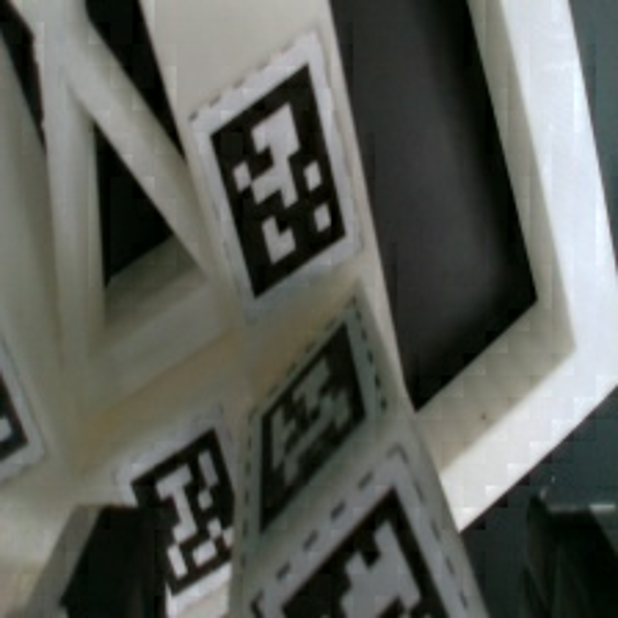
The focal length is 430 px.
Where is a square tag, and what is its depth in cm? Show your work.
Position in the image: (271, 150)
Edge pixels: (210, 191), (340, 156)
Size in pixels = sqrt((340 - 210)^2 + (191 - 156)^2) = 135 px
Real size ≈ 2.4 cm
Distance from the camera = focal length * real size / size in pixels = 430 * 2.4 / 135 = 7.6 cm
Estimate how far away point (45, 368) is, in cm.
8.7
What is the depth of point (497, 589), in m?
0.238
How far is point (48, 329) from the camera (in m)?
0.088
